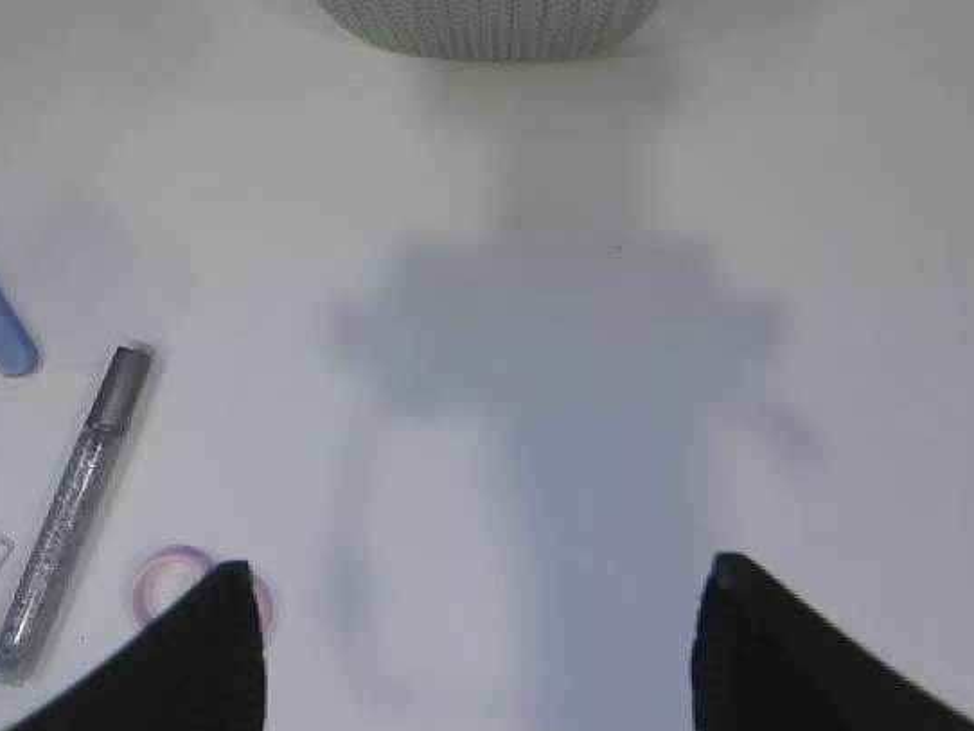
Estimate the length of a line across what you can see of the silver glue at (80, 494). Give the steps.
Physical size ≈ 13.1 cm
Opposite edges: (4, 683), (139, 348)
Apparent size = √((139 - 4)² + (683 - 348)²) = 361 px
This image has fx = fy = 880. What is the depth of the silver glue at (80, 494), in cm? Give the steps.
Depth = focal length × physical size / apparent size = 880 × 13.1 / 361 = 31.9 cm
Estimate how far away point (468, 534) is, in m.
0.334
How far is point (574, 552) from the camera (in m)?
0.332
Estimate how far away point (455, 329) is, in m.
0.342
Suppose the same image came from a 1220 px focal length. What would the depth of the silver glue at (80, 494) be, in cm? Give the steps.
Depth = focal length × physical size / apparent size = 1220 × 13.1 / 361 = 44.3 cm
